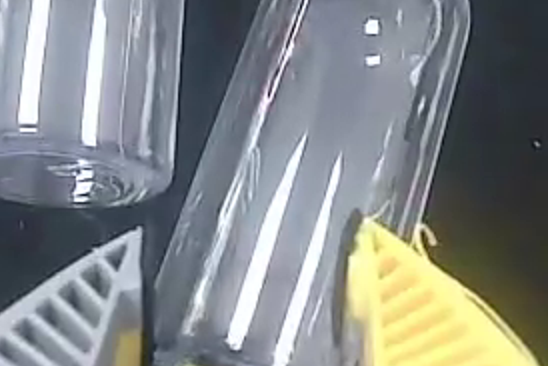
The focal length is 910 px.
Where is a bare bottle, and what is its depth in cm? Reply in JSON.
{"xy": [327, 133], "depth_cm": 16.7}
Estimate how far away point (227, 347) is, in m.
0.155
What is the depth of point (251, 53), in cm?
18.1
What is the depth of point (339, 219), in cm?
16.2
